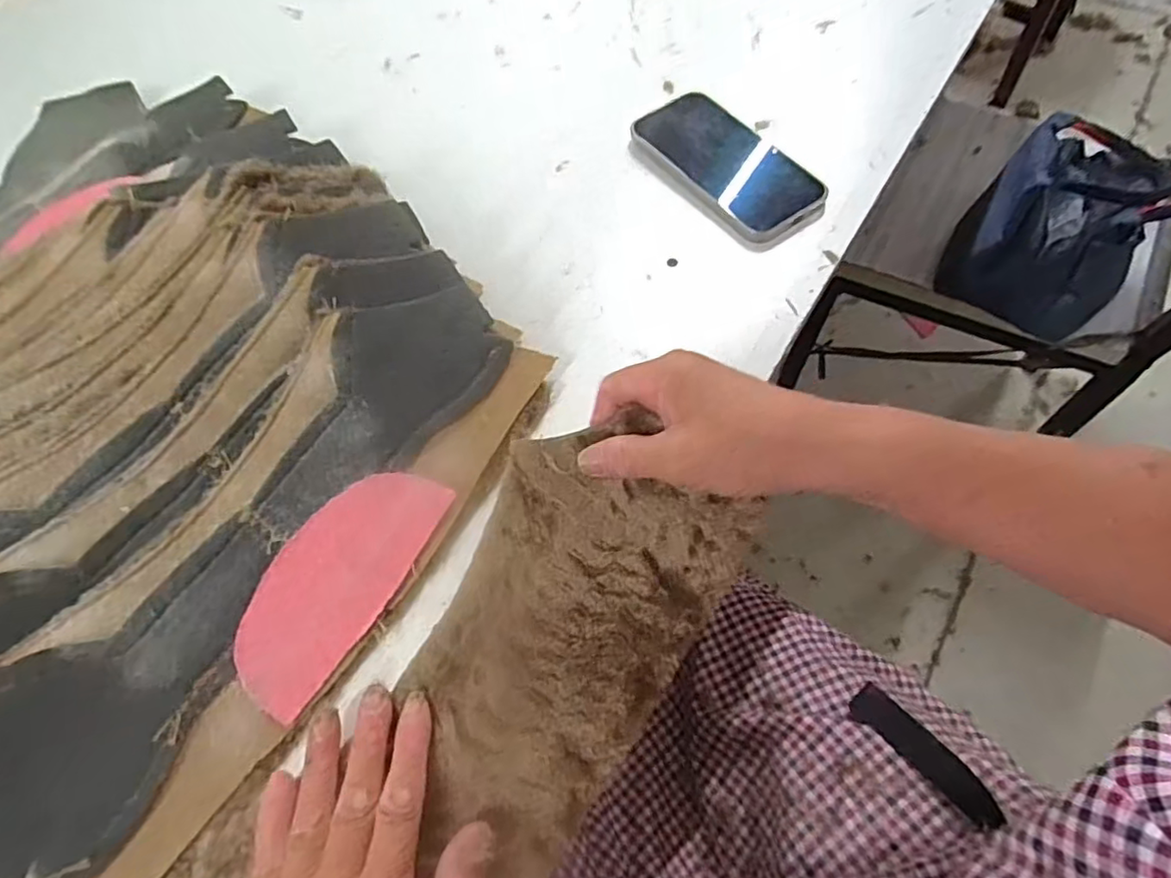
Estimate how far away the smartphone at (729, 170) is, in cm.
48.1
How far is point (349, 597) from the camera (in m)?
0.325
